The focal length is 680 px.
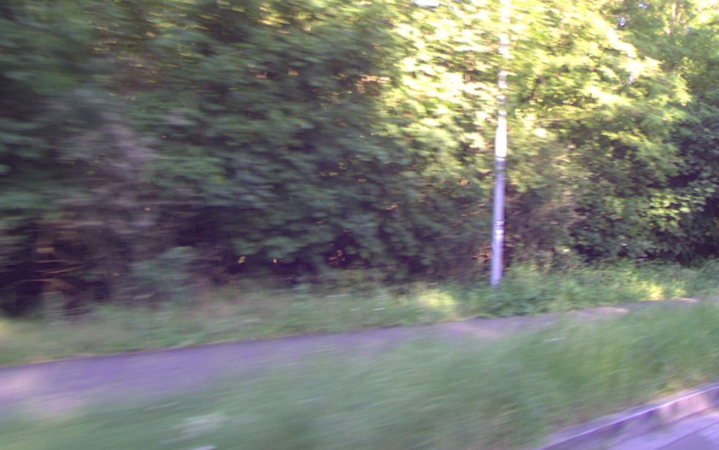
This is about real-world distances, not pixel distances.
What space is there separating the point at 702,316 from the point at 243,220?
6122 mm

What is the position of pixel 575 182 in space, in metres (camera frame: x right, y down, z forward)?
(4.63, -0.88, 14.42)

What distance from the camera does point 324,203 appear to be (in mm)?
10254

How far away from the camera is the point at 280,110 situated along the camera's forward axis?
31.6 ft

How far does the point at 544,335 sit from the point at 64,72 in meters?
6.41

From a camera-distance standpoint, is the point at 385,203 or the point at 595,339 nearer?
the point at 595,339

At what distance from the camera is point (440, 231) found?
12.6 m

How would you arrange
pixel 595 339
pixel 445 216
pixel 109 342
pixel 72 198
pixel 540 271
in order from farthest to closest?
pixel 540 271 → pixel 445 216 → pixel 72 198 → pixel 109 342 → pixel 595 339

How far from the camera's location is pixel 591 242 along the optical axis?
1703 cm

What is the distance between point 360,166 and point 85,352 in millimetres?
5640

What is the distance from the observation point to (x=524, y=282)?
12201 mm

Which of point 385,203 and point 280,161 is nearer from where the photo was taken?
point 280,161

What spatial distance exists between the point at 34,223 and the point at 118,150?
4.23 ft

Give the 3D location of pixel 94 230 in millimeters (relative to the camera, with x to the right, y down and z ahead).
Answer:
(-3389, 68, 8865)

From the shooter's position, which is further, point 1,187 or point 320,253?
point 320,253

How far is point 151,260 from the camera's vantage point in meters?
8.55

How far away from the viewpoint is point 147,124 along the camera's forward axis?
8.63 meters

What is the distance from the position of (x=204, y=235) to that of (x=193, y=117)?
8.36ft

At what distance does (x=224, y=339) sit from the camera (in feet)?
26.3

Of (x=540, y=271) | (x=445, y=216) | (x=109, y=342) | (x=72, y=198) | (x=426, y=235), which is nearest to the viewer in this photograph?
(x=109, y=342)

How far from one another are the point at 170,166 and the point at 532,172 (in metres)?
7.90

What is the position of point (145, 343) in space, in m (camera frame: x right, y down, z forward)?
(-2.37, 1.26, 7.62)

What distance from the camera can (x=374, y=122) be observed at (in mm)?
10503
